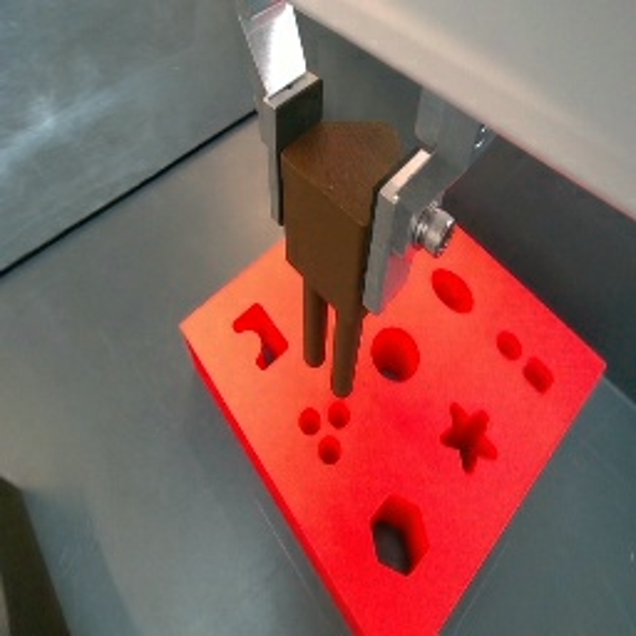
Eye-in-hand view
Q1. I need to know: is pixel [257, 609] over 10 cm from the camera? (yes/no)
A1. Yes.

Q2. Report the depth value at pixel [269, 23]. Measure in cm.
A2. Around 12 cm.

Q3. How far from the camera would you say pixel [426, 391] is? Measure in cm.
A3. Roughly 28 cm.

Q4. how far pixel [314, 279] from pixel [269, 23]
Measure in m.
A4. Around 0.06 m, point to point.

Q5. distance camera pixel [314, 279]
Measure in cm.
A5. Pixel [314, 279] sits about 15 cm away.

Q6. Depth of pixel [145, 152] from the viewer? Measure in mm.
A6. Around 431 mm.

